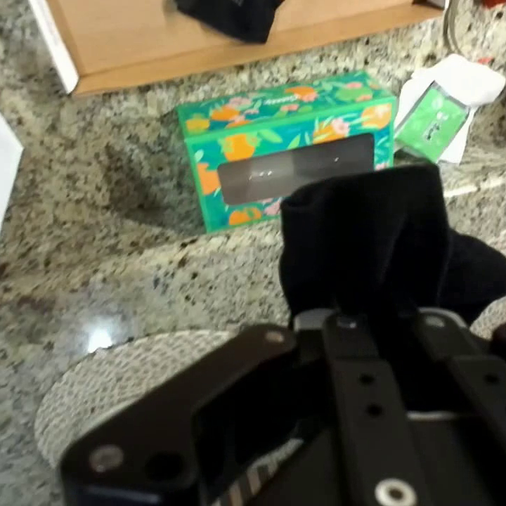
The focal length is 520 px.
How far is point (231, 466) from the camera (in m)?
0.109
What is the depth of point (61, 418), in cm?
68.4
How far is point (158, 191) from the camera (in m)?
0.648
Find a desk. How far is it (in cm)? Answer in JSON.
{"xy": [79, 141], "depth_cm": 58.3}
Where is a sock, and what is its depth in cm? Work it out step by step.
Pixel: (367, 235)
Opposite edges: (396, 315), (398, 166)
Size in pixels = √((398 − 396)² + (315 − 166)²) = 149 px
True size ≈ 4.1 cm
Depth = focal length × true size / size in pixels = 520 × 4.1 / 149 = 14.3 cm
